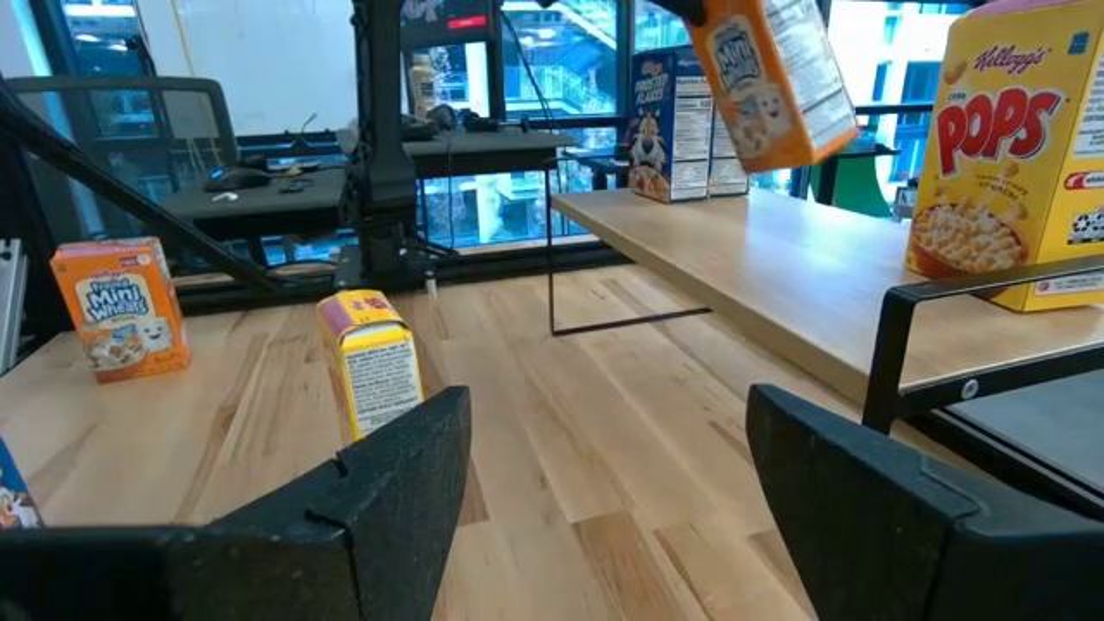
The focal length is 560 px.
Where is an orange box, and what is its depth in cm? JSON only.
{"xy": [109, 273], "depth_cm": 48.3}
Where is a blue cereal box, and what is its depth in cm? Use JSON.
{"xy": [668, 131], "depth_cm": 46.1}
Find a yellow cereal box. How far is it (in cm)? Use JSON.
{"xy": [1009, 199], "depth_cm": 23.6}
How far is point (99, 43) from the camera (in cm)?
290.5
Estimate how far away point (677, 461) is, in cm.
38.8
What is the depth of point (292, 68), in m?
3.025
